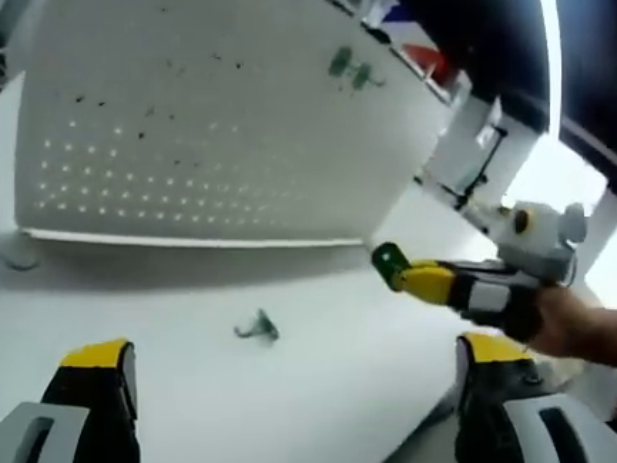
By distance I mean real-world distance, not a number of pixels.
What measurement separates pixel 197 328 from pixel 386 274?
0.22 meters

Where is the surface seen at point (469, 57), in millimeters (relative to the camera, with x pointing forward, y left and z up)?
(3562, -2501, 2541)

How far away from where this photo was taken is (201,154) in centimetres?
33.1

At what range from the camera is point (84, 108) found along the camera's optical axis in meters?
0.21

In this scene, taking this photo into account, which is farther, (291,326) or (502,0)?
(502,0)

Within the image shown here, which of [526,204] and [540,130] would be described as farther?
[540,130]

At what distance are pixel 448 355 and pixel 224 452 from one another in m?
0.45

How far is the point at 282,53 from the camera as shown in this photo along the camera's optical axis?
29.8 centimetres

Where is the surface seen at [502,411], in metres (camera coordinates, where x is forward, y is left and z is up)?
(0.059, -0.052, -0.050)

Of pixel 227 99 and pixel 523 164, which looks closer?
pixel 227 99

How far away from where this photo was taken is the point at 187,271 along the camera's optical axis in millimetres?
374

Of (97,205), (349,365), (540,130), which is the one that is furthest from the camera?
(540,130)

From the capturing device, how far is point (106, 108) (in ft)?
0.75

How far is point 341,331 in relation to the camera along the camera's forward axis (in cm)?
43.1

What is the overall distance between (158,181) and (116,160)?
0.200 feet

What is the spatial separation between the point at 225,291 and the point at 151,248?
0.380 feet

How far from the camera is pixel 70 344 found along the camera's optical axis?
0.673 feet

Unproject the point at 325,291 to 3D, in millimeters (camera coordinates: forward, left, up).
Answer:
(497, -29, -100)

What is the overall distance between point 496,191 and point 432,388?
5.33 meters

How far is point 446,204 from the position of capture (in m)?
2.01

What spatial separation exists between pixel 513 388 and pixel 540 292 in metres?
0.19

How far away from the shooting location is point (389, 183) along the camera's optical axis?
61.7 centimetres

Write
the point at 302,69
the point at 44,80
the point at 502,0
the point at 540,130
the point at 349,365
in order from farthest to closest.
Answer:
1. the point at 540,130
2. the point at 502,0
3. the point at 349,365
4. the point at 302,69
5. the point at 44,80
